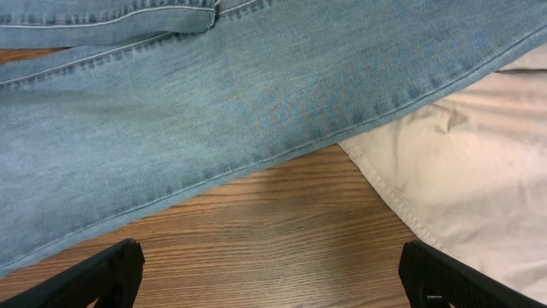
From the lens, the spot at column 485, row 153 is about 25 centimeters away.
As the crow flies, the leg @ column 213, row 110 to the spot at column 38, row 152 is 19 centimeters.
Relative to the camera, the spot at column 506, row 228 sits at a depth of 25 centimeters.
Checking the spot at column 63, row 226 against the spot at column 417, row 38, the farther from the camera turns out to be the spot at column 63, row 226.
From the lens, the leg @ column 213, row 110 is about 27 centimeters away.
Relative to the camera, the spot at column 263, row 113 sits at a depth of 26 centimeters.
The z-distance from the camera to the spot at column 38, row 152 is 29 centimeters.
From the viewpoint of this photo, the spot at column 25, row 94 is 28 centimeters away.
